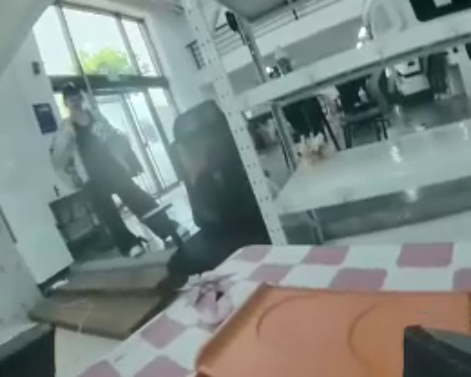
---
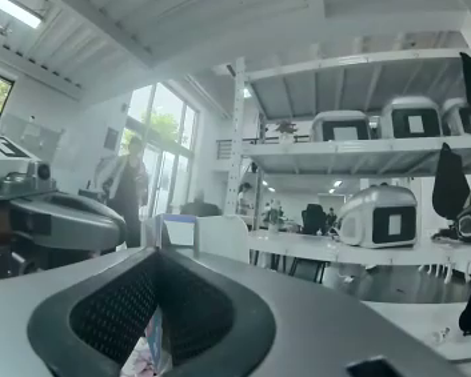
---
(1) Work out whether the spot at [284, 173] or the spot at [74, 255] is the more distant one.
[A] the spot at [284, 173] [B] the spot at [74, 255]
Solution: A
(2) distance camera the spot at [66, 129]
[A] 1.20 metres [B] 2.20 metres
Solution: B
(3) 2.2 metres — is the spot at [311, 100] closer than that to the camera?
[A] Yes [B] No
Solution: A
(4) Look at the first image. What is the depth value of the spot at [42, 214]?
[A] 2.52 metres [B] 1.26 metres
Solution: A
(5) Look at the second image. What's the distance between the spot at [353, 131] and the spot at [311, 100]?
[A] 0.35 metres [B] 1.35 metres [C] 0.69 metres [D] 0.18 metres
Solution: A
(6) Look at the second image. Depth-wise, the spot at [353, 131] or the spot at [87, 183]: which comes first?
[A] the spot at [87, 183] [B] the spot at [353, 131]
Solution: B
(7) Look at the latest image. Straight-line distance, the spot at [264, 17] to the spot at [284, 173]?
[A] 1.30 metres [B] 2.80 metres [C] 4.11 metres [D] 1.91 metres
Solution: A
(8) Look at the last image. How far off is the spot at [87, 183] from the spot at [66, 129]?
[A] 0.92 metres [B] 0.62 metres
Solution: A
